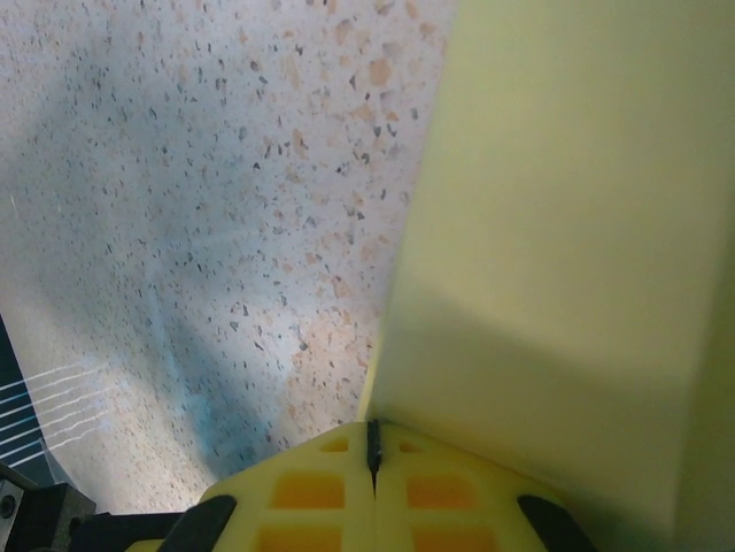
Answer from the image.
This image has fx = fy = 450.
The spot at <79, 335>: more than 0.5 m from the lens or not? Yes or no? no
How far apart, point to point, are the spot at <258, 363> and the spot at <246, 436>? 0.034 m
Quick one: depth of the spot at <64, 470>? 0.541 m
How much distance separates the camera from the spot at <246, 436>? 0.143 m
